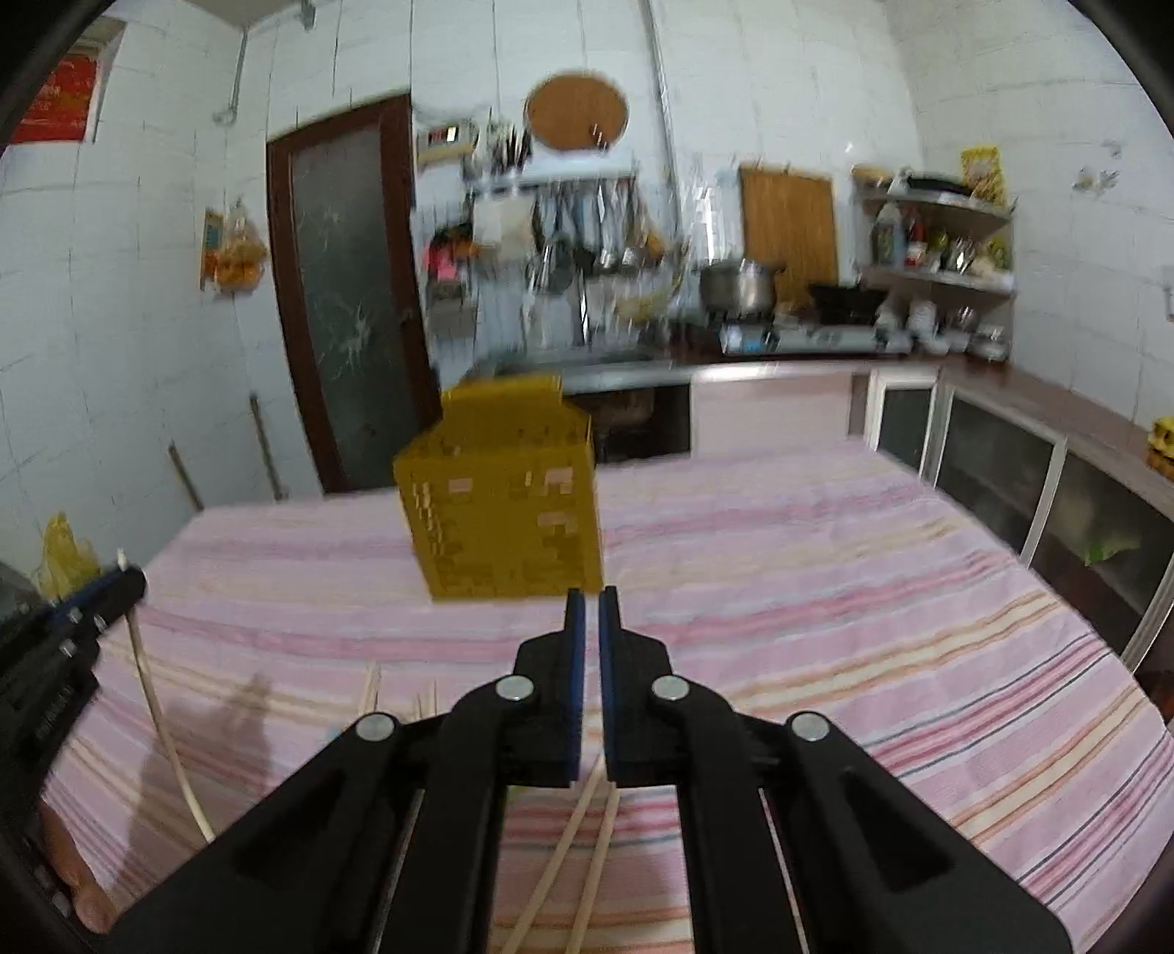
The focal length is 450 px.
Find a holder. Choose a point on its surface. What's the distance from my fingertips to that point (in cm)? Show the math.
Where the fingertips would meet: at (592, 607), depth ≈ 12.9 cm
Holder: at (507, 507), depth ≈ 33.0 cm
Forward = object depth − fingertip depth = 33.0 − 12.9 = 20.1 cm
Right of the fingertips ≈ -6.1 cm
Down from the fingertips ≈ -1.8 cm
Straight-line distance = √(forward² + right² + down²) = √(20.1² + (-6.1)² + (-1.8)²) = 21.1 cm
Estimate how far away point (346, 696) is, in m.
0.269
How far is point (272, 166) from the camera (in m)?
1.133
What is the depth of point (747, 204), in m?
1.370
